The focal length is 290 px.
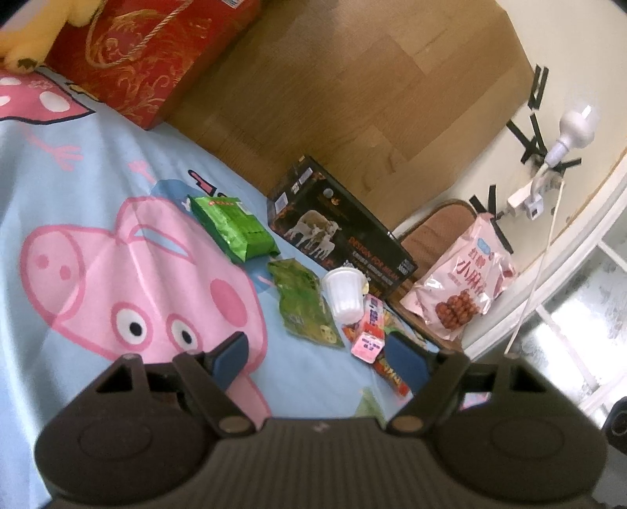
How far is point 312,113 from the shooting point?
1.231 feet

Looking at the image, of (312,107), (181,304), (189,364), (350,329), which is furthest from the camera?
(312,107)

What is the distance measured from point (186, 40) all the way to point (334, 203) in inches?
9.70

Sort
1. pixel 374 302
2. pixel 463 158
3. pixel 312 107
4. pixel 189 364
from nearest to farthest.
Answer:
pixel 189 364 < pixel 374 302 < pixel 312 107 < pixel 463 158

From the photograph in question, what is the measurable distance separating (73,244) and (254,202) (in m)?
0.242

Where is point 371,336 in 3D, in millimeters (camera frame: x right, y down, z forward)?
(42, 55, 236)

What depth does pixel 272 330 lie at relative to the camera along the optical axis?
19.4 centimetres

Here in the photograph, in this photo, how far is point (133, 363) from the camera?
78 millimetres

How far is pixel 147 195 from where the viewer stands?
0.602 feet

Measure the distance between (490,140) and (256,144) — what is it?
0.397m

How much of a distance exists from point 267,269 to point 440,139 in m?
0.353

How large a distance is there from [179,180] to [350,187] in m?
0.290

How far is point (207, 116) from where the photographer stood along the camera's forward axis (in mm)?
349

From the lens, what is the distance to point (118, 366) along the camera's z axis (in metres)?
0.076

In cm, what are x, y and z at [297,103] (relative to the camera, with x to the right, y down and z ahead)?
(-3.3, -23.3, 36.3)

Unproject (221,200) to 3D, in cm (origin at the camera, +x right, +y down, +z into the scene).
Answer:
(-8.2, -5.7, 22.8)

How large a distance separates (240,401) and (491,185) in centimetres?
56.8

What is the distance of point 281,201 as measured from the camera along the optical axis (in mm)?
336

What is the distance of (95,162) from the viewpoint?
0.153m

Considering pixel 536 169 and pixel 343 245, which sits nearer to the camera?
pixel 343 245

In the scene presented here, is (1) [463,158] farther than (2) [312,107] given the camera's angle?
Yes

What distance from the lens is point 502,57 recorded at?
0.325 metres
